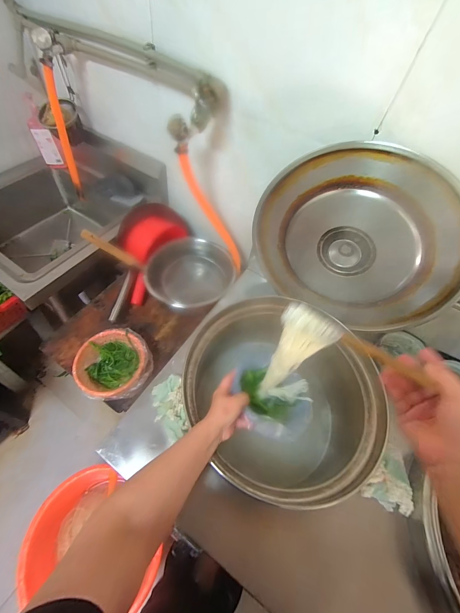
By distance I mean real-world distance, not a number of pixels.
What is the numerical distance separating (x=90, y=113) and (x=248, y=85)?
2.490 feet

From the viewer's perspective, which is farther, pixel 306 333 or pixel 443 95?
pixel 443 95

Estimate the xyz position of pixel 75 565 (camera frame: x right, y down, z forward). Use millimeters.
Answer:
(-164, 270, 313)

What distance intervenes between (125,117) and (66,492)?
1333 millimetres

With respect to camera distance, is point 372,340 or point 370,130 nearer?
point 370,130

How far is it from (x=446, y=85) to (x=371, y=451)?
0.706 m

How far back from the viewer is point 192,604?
3.789 ft

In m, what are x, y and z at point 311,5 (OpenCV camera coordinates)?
(0.152, -0.569, 0.503)

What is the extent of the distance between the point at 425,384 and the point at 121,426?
0.586 metres

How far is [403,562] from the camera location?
1.965 feet

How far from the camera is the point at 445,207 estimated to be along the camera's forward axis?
511 millimetres

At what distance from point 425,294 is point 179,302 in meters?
0.675

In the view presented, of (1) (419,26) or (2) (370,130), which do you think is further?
(2) (370,130)

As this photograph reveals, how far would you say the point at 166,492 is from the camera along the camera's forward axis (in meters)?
0.416

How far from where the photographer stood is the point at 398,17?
0.450 m

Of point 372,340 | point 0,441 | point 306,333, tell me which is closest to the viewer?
point 306,333

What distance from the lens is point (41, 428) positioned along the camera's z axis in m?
1.450

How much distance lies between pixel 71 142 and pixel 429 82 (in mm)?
1126

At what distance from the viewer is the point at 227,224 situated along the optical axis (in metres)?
0.918

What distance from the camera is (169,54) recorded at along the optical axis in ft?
2.271

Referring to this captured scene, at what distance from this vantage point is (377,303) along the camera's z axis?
68.4 cm

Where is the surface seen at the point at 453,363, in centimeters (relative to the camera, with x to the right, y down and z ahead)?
(52.4, 12.9, 70.5)

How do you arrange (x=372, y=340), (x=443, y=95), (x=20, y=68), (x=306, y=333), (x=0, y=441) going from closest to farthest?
1. (x=306, y=333)
2. (x=443, y=95)
3. (x=372, y=340)
4. (x=20, y=68)
5. (x=0, y=441)
